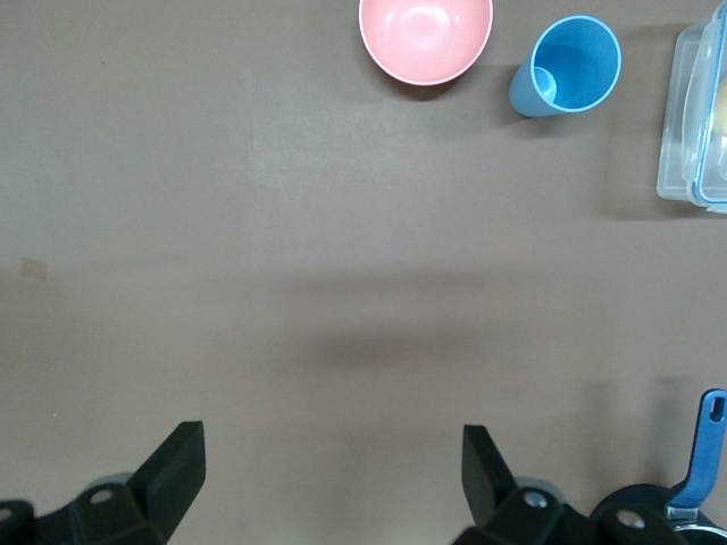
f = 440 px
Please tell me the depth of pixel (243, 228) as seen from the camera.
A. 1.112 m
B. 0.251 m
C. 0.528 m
C
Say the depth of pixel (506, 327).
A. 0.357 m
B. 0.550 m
B
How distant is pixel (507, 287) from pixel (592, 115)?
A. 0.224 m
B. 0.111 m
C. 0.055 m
A
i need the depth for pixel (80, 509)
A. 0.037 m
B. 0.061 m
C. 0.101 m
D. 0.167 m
C
